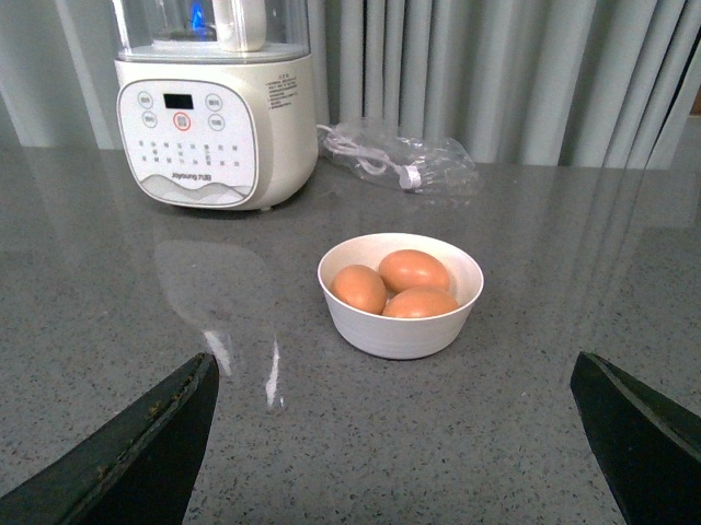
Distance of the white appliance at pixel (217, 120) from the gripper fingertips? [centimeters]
around 39.8 cm
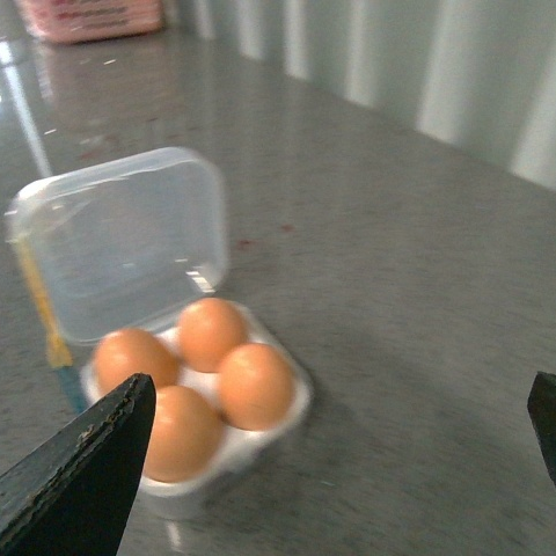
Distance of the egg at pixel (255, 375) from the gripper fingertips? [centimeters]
around 13.2 cm
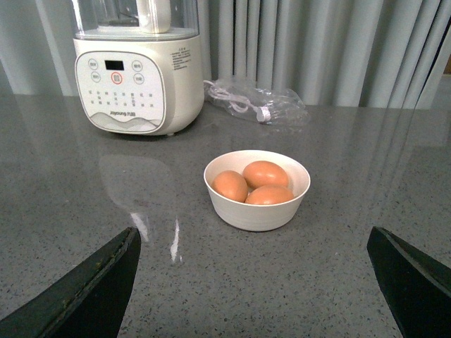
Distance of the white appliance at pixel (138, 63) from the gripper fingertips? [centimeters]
around 39.7 cm
